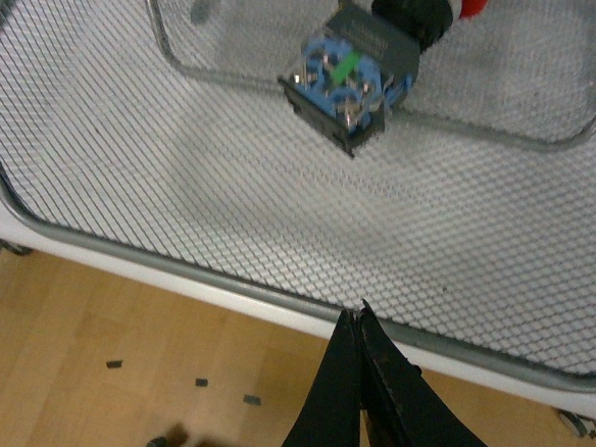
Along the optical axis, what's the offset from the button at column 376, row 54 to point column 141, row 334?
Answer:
About 85cm.
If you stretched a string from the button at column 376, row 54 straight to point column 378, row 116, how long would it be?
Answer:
About 2cm.
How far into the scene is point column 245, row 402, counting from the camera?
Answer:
About 92cm.
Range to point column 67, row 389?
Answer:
About 98cm.
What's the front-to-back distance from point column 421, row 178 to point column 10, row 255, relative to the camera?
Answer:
About 85cm.
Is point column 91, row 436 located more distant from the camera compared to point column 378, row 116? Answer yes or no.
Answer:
Yes.
